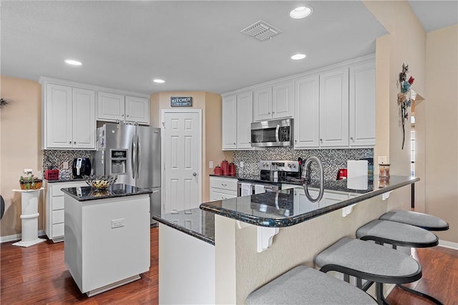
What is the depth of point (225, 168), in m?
4.863
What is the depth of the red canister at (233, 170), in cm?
494.5
